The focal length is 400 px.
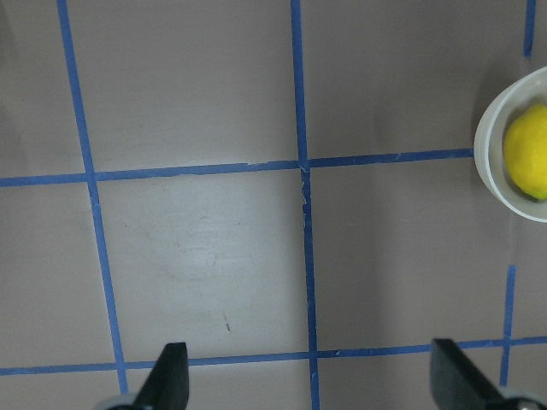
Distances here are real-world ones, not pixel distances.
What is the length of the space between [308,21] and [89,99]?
0.812ft

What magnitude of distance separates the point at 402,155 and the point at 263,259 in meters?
0.20

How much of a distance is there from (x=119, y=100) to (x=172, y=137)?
0.221 feet

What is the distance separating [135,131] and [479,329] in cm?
47.2

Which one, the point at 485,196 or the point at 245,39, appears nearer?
the point at 245,39

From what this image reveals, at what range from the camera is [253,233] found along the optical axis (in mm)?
461

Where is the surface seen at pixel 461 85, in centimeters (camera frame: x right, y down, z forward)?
(20.1, -13.0, 42.7)

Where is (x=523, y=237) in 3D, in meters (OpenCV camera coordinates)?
(0.290, 0.036, 0.464)

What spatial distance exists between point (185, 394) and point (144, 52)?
37.4cm

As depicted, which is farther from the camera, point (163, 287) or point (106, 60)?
point (163, 287)

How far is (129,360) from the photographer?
0.50 meters

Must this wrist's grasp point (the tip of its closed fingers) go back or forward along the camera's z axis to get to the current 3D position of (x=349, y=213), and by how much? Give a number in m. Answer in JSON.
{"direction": "forward", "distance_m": 0.296}

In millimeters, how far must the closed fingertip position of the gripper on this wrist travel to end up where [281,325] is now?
338

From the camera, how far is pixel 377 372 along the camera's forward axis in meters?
0.50

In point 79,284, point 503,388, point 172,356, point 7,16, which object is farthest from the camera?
point 503,388

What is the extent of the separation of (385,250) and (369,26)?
0.25m

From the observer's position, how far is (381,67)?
16.60 inches

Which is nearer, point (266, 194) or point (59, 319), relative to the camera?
point (266, 194)

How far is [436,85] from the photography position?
0.43m

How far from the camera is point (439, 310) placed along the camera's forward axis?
19.02 inches

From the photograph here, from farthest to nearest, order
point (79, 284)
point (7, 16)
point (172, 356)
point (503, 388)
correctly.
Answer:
1. point (503, 388)
2. point (79, 284)
3. point (7, 16)
4. point (172, 356)

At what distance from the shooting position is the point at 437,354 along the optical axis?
138mm

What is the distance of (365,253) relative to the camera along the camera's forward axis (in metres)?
0.47

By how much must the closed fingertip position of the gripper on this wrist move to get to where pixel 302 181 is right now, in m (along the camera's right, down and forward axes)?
(0.017, -0.086, 0.288)

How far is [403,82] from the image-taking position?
425mm

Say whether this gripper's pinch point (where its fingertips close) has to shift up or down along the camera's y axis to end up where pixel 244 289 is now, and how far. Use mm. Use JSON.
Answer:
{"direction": "down", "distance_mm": 42}

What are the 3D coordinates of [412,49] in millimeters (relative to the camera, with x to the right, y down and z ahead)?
(144, -165, 418)
